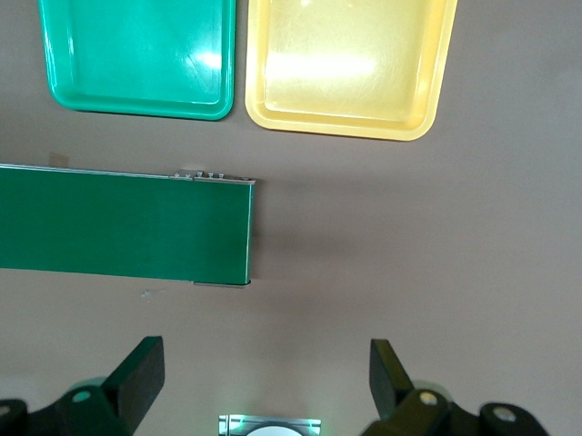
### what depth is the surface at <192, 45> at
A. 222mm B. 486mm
B

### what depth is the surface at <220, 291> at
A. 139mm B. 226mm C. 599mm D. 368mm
C

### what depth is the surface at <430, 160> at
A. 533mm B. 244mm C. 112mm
A

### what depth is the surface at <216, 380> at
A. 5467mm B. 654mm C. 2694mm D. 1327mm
B

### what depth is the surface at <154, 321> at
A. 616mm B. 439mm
A

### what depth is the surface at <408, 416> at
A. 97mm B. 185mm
A

